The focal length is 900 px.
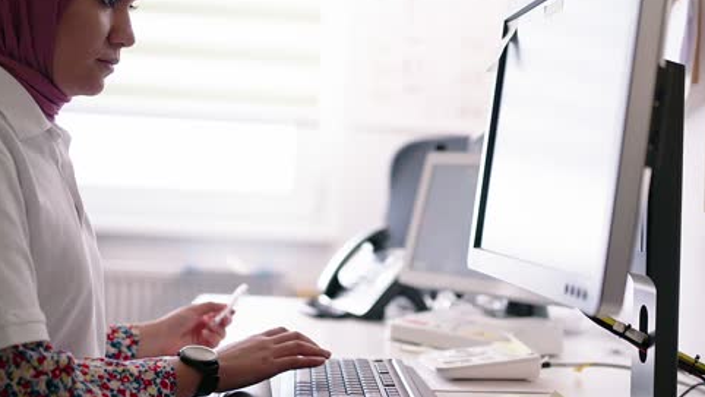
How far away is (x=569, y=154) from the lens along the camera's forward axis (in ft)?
2.91

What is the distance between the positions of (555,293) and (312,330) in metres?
0.94

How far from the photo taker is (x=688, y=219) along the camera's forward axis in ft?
4.48

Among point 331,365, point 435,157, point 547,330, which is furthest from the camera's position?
point 435,157

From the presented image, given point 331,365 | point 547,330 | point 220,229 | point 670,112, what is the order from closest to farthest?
point 670,112
point 331,365
point 547,330
point 220,229

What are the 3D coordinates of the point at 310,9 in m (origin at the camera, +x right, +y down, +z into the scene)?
(-0.15, -0.69, 3.28)

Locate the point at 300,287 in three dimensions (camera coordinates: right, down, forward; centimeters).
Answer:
(-18, 31, 318)

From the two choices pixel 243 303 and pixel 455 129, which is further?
pixel 455 129

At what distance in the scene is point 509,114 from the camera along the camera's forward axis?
3.76 ft

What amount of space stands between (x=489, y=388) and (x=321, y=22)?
229 cm

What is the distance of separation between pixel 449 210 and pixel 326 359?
86cm

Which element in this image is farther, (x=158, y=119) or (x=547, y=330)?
(x=158, y=119)

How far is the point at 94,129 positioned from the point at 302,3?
0.88m

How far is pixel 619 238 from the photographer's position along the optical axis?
740mm

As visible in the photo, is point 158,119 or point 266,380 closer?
point 266,380

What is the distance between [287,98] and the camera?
3289 mm

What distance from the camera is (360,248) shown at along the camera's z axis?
2234mm

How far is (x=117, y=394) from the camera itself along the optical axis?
0.93 metres

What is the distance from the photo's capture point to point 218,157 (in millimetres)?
3323

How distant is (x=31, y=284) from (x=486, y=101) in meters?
2.47

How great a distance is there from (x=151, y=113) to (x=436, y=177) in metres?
1.57

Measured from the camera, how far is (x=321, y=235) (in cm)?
321

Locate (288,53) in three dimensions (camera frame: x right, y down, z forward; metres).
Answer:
(-0.23, -0.53, 3.28)
